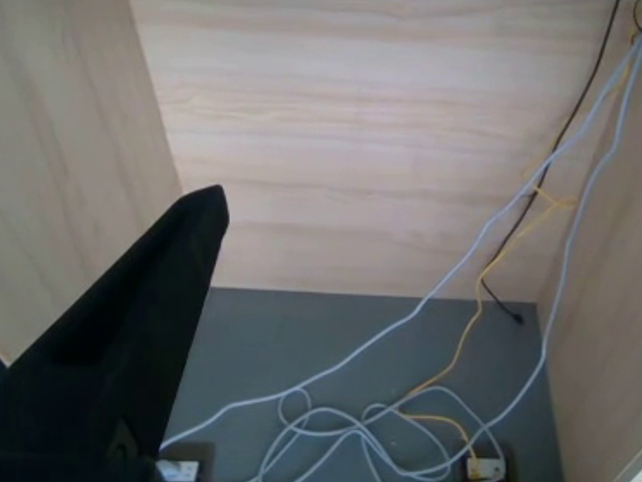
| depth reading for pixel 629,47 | 75.8 cm. |
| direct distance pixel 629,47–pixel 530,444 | 71.9 cm. |
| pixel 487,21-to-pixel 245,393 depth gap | 37.1 cm. |
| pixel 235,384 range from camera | 117.1 cm. |
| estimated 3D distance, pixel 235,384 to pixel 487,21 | 80.8 cm. |
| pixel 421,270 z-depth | 119.5 cm. |
